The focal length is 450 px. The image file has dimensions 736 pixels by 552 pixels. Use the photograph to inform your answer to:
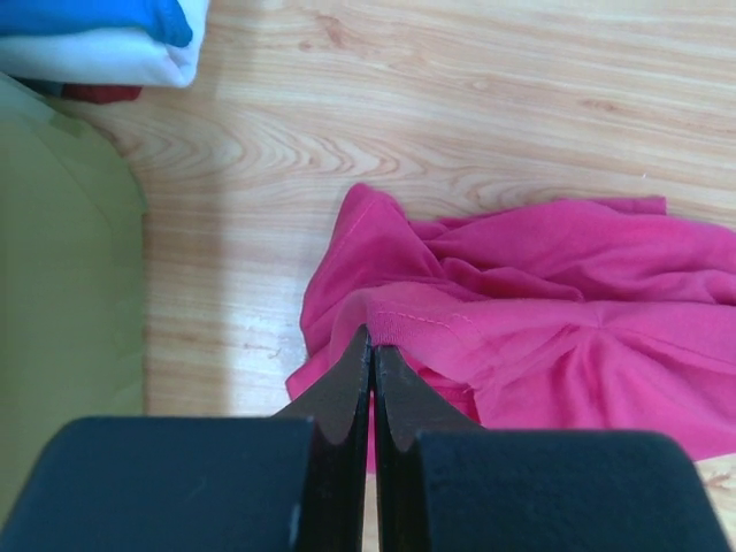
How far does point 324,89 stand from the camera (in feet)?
0.949

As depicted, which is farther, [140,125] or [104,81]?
[140,125]

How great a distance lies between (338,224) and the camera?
0.278 m

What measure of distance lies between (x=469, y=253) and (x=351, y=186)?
87 millimetres

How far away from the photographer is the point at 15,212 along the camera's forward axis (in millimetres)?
164

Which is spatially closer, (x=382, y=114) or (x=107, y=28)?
(x=107, y=28)

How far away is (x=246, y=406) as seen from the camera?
29.7 centimetres

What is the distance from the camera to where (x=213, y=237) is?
29.2cm

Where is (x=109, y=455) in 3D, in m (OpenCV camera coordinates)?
(-0.019, 0.013, 0.031)

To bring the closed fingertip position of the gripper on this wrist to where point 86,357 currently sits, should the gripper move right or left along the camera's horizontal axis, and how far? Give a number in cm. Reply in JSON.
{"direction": "left", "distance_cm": 13.7}

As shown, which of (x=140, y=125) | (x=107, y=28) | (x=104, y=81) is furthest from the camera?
(x=140, y=125)

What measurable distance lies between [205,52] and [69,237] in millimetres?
158

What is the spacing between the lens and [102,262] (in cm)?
22.6

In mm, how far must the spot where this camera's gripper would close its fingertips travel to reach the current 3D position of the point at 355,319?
88

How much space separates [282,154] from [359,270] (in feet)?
0.307

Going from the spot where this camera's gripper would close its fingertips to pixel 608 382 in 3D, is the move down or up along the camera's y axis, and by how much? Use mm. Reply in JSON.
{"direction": "down", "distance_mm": 40}

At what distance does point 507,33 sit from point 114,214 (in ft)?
0.863

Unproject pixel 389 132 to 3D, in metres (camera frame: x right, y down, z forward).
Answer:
(0.009, -0.095, 0.291)

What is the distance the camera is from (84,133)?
230mm

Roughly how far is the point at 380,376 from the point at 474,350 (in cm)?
17.8

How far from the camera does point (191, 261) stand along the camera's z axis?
0.960 feet

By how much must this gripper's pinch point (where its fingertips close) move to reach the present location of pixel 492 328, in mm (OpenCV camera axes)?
(70, 8, 114)

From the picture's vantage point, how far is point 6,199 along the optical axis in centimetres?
15.9

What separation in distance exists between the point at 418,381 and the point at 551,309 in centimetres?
18.6

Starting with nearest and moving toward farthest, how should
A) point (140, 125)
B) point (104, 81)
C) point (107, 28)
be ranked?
point (107, 28) → point (104, 81) → point (140, 125)

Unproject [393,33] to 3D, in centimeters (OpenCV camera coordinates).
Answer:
(1.2, -15.9, 28.8)
